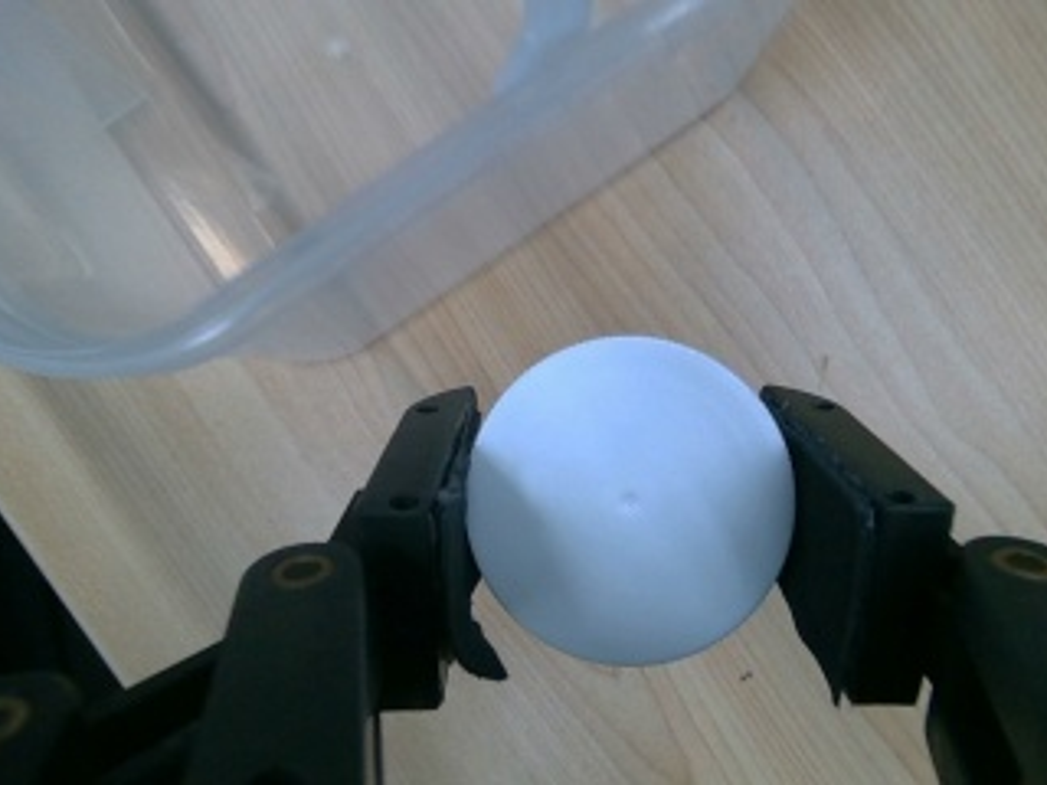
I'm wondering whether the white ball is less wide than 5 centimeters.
Yes
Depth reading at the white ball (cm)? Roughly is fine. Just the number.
8
